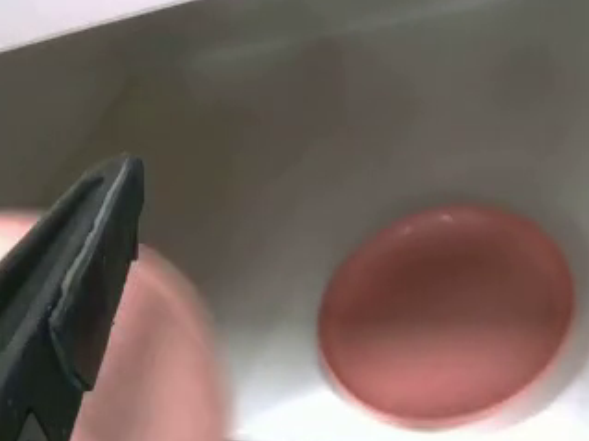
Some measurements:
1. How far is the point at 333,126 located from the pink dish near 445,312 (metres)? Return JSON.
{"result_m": 0.286}
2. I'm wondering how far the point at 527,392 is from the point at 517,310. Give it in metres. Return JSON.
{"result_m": 0.058}
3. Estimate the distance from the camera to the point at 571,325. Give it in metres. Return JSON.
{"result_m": 0.365}
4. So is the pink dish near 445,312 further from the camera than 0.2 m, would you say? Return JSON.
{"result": true}
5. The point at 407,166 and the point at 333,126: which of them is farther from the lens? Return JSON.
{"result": "point at 333,126"}
